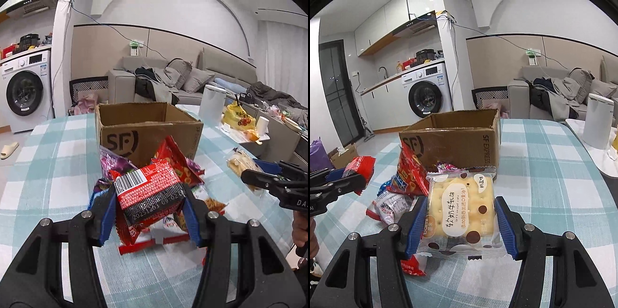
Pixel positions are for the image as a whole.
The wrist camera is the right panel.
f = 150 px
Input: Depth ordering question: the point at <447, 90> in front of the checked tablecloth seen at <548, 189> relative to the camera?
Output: no
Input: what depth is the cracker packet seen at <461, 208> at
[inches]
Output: roughly 3.7 inches
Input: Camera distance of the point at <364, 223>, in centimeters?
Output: roughly 20.8 centimeters
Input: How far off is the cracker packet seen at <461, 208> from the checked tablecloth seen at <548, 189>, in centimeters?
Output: roughly 20.5 centimeters
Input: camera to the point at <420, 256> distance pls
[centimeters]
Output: roughly 14.9 centimeters
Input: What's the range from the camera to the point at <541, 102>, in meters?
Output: roughly 1.066 meters
